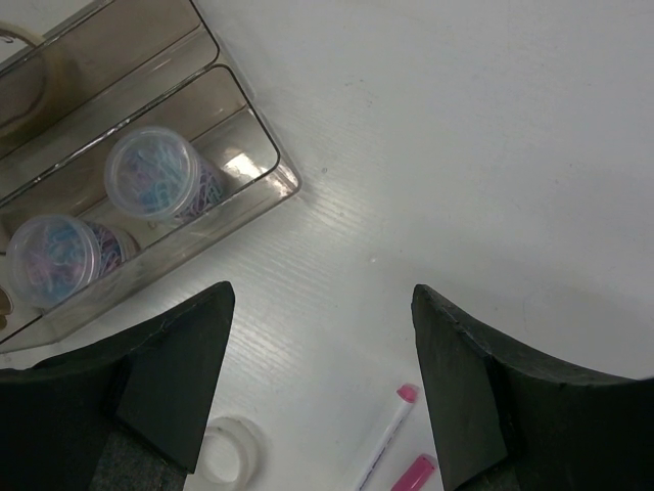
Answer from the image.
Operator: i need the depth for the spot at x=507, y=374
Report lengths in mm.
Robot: 69
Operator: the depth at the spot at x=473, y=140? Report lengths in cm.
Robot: 27.6
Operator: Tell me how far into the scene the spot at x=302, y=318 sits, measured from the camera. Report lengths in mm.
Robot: 278
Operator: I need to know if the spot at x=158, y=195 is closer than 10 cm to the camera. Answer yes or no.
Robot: No.
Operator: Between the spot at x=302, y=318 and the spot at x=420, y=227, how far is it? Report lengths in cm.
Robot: 10.2
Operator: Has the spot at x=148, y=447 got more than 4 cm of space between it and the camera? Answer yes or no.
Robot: Yes.
